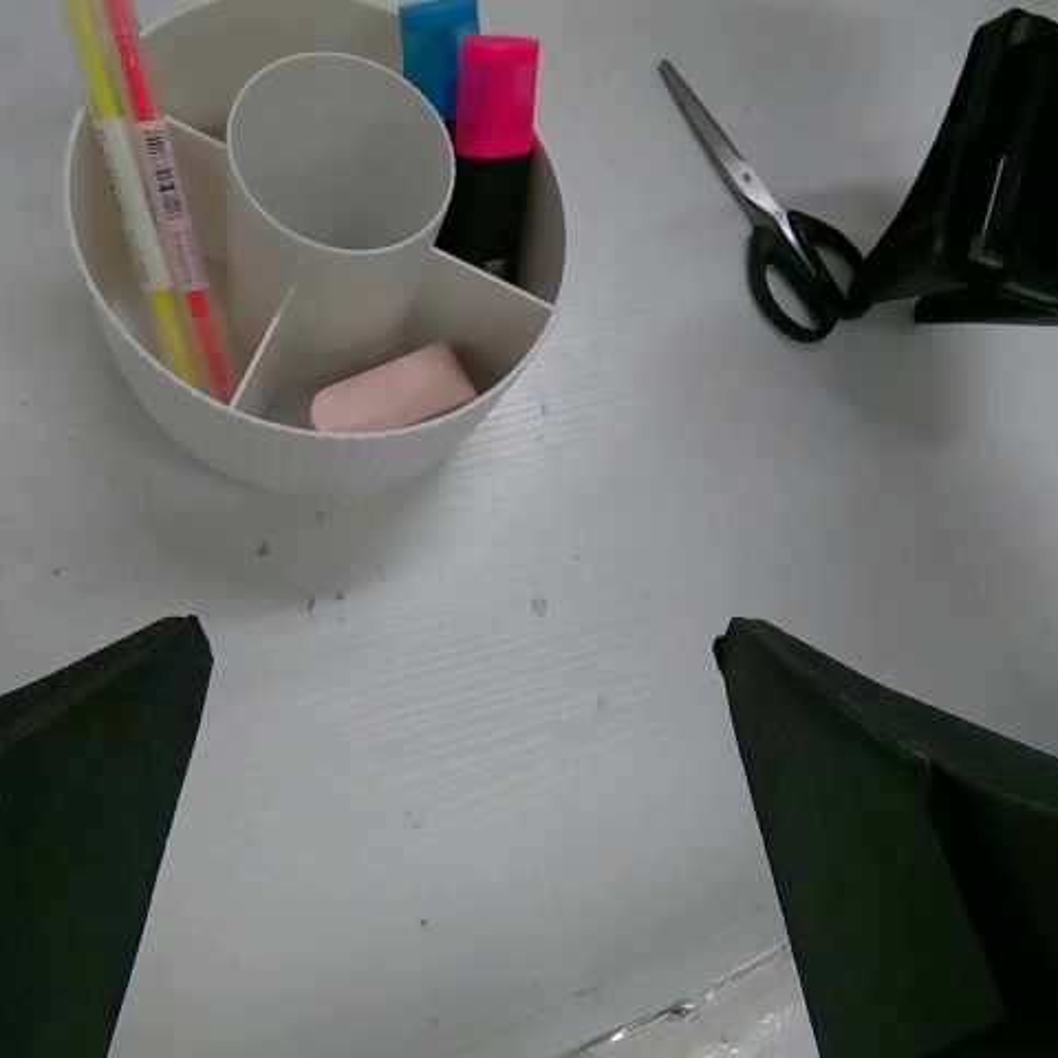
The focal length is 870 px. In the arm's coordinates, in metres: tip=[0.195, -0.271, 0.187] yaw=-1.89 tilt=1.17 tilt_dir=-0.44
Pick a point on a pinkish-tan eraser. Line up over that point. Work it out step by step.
Pinkish-tan eraser: at (415, 386)
Going straight down, the gripper lands at: (350, 709)
Error right in the picture ≈ 0.010 m
Error up in the picture ≈ 0.098 m
Picture right, in the arm's axes = (cos(yaw), sin(yaw)) = (cos(-1.89), sin(-1.89)) = (-0.314, -0.949)
Picture up, in the arm's axes = (-sin(yaw), cos(yaw)) = (0.949, -0.314)
Move = error right × picture right + error up × picture up = 0.010 × (-0.314, -0.949) + 0.098 × (0.949, -0.314) = (0.090, -0.040) m
Target = tip + move = (0.195, -0.271) + (0.090, -0.040) = (0.285, -0.311) m
Length of the move = √(0.090² + (-0.040)²) = 0.098 m
Lined up to begin with (within 0.02 m)? 0.098 ≥ 0.02, so no
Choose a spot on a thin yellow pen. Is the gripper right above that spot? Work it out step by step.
Thin yellow pen: at (111, 131)
Going straight down, the gripper lands at: (350, 709)
Error right in the picture ≈ -0.083 m
Error up in the picture ≈ 0.149 m
Picture right, in the arm's axes = (cos(yaw), sin(yaw)) = (cos(-1.89), sin(-1.89)) = (-0.314, -0.949)
Picture up, in the arm's axes = (-sin(yaw), cos(yaw)) = (0.949, -0.314)
Move = error right × picture right + error up × picture up = -0.083 × (-0.314, -0.949) + 0.149 × (0.949, -0.314) = (0.167, 0.032) m
Target = tip + move = (0.195, -0.271) + (0.167, 0.032) = (0.362, -0.239) m
Length of the move = √(0.167² + 0.032²) = 0.170 m
Lined up (within 0.02 m)? 0.170 ≥ 0.02, so no
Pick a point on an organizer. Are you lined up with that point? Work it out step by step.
Organizer: at (210, 49)
Going straight down, the gripper lands at: (350, 709)
Error right in the picture ≈ -0.061 m
Error up in the picture ≈ 0.196 m
Picture right, in the arm's axes = (cos(yaw), sin(yaw)) = (cos(-1.89), sin(-1.89)) = (-0.314, -0.949)
Picture up, in the arm's axes = (-sin(yaw), cos(yaw)) = (0.949, -0.314)
Move = error right × picture right + error up × picture up = -0.061 × (-0.314, -0.949) + 0.196 × (0.949, -0.314) = (0.205, -0.004) m
Target = tip + move = (0.195, -0.271) + (0.205, -0.004) = (0.400, -0.275) m
Length of the move = √(0.205² + (-0.004)²) = 0.205 m
Lined up (within 0.02 m)? 0.205 ≥ 0.02, so no
